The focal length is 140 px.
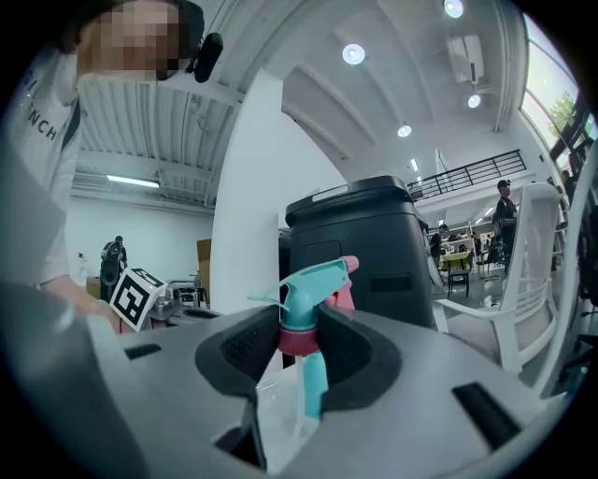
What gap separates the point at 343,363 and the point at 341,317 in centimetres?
2.9

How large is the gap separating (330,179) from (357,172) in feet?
11.637

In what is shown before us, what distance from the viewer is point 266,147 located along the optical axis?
0.625 m

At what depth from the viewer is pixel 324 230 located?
0.505 m

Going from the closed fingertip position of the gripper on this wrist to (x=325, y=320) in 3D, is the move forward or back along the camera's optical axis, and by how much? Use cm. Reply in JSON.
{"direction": "back", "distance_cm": 2.0}

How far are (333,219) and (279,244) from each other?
52.3cm

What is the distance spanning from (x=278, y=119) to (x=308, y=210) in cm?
68.7

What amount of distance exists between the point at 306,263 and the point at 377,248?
0.261 meters

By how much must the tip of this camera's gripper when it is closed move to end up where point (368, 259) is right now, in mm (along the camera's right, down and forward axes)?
(221, 12, 294)

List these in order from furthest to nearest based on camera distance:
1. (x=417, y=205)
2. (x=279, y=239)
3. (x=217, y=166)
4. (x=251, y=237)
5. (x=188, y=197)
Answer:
1. (x=417, y=205)
2. (x=188, y=197)
3. (x=217, y=166)
4. (x=279, y=239)
5. (x=251, y=237)

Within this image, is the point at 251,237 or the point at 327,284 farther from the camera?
the point at 251,237

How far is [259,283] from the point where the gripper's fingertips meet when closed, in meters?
0.425

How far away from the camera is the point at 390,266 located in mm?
365

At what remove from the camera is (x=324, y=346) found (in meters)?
0.086

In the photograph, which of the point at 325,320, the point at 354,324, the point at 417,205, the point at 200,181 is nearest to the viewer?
the point at 354,324

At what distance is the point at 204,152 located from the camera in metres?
1.892

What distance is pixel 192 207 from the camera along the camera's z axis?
3.143 metres

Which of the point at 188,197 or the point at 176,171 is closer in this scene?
the point at 176,171

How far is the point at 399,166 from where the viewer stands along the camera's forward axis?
4321 mm

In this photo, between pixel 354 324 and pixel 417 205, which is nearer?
pixel 354 324

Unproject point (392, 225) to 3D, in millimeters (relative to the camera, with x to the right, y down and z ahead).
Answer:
(289, -37, 383)

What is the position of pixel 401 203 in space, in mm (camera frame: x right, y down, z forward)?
(330, -111, 386)

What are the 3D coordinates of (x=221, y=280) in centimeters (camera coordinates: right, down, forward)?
(-24.4, 13.5, 40.9)

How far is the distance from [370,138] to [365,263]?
6.083m

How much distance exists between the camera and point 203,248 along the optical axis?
4.133 feet

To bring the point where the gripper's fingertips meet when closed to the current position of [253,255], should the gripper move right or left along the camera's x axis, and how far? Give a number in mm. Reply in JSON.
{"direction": "left", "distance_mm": 156}

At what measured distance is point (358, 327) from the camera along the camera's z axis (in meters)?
0.063
